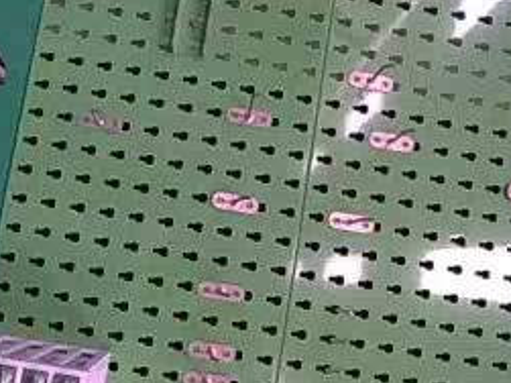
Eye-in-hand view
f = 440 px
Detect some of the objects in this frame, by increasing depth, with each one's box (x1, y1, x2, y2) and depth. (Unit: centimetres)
1. pink pegboard hook: [187, 340, 238, 363], 72.8 cm
2. pink pegboard hook: [197, 281, 246, 304], 73.7 cm
3. pink pegboard hook: [212, 192, 261, 216], 74.2 cm
4. pink pegboard hook: [328, 212, 377, 234], 74.9 cm
5. pink pegboard hook: [81, 110, 124, 134], 74.9 cm
6. pink pegboard hook: [226, 108, 273, 128], 75.4 cm
7. pink pegboard hook: [368, 128, 419, 153], 75.6 cm
8. pink pegboard hook: [350, 63, 399, 94], 76.4 cm

